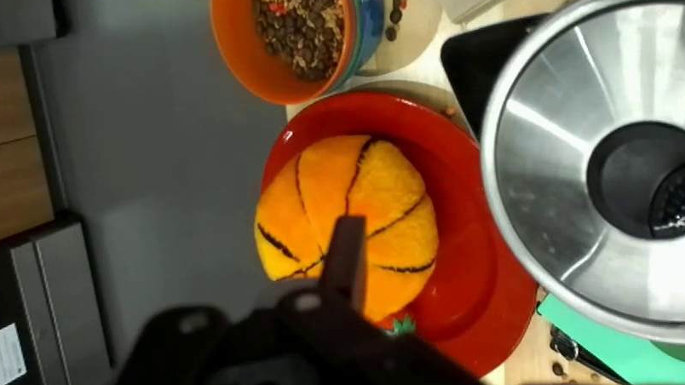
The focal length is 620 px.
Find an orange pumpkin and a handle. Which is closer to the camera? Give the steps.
Orange pumpkin: at (390, 206), depth ~ 42.5 cm
Handle: at (488, 68), depth ~ 21.7 cm
Depths: 21.7 < 42.5
Closer to the camera: handle
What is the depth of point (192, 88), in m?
1.940
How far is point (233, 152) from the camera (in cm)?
194.0
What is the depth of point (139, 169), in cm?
218.8
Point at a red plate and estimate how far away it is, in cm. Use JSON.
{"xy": [475, 291], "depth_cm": 49.7}
